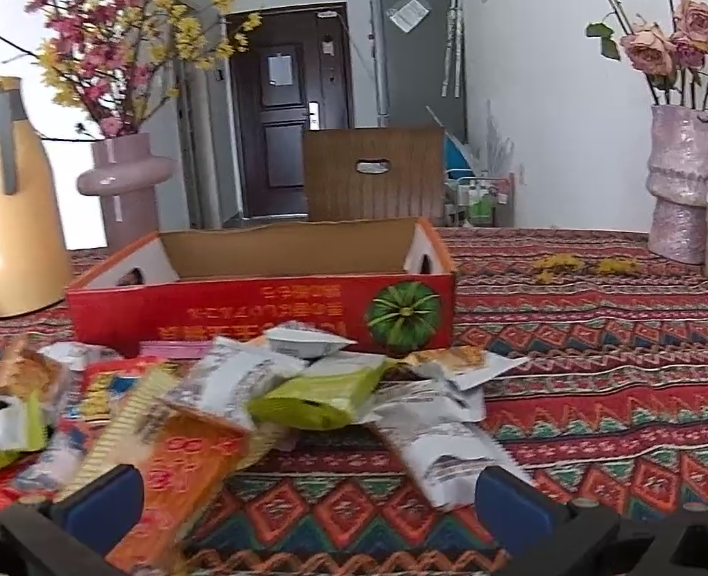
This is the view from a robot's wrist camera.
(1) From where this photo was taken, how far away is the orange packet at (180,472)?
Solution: about 22.4 centimeters
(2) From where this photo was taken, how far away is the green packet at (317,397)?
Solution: about 25.4 centimeters
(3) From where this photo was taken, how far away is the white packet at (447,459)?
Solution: about 23.4 centimeters
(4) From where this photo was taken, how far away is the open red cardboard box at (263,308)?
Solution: about 38.3 centimeters
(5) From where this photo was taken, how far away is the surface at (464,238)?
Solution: about 77.9 centimeters
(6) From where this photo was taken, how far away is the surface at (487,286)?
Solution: about 56.1 centimeters
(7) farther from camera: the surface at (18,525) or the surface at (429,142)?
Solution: the surface at (429,142)
